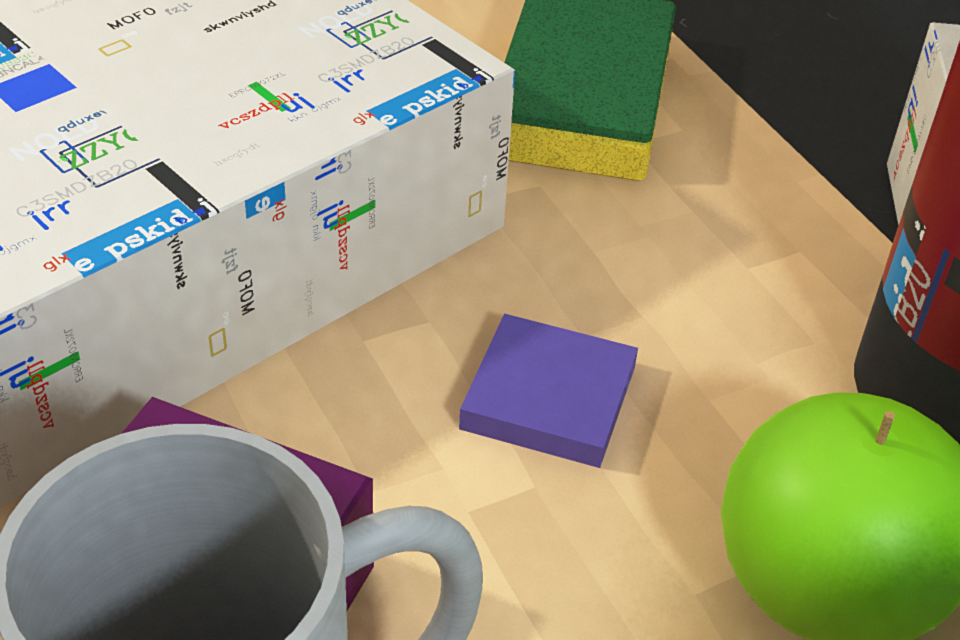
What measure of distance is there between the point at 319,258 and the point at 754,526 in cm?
16.9

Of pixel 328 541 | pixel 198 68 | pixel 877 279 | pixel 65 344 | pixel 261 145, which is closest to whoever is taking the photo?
pixel 328 541

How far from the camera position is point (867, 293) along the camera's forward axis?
50.0 centimetres

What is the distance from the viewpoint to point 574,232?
0.517 m

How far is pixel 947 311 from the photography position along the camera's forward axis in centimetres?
40.9

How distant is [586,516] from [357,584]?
0.243ft

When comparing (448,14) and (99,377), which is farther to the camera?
(448,14)

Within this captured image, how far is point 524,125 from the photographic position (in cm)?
53.3

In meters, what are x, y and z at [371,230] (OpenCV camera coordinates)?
(-0.036, -0.030, 0.463)

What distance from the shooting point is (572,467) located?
435 mm

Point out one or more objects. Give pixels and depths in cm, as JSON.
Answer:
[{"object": "tile", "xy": [549, 390], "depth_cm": 44.5}]

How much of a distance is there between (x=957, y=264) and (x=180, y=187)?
0.747 ft

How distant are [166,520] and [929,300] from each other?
0.763 ft

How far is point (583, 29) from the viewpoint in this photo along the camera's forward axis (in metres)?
0.572

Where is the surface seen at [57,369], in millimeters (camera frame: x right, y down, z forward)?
(-121, 14, 398)

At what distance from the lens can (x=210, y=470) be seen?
304mm

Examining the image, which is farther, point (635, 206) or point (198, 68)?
point (635, 206)

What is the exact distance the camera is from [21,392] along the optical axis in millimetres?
393
